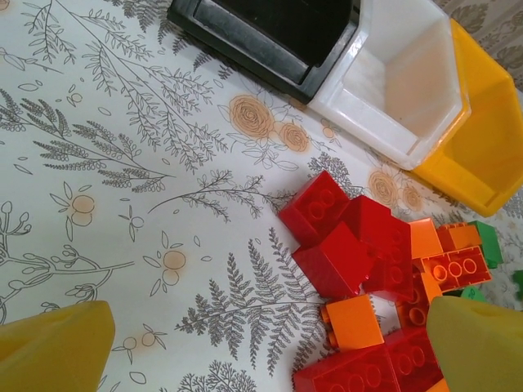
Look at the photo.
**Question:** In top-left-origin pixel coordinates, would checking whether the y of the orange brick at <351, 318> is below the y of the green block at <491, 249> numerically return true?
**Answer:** no

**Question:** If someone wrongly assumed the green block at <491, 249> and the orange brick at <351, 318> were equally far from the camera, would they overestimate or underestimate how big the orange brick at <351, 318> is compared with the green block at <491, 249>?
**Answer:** overestimate

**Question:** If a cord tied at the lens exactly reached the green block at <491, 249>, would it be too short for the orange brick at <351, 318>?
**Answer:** no

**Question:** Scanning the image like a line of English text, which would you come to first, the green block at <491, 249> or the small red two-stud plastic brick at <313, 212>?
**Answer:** the small red two-stud plastic brick

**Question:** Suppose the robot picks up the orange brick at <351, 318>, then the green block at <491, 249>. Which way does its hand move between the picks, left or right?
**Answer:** right

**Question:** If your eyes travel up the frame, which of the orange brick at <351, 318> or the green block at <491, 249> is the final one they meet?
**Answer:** the green block

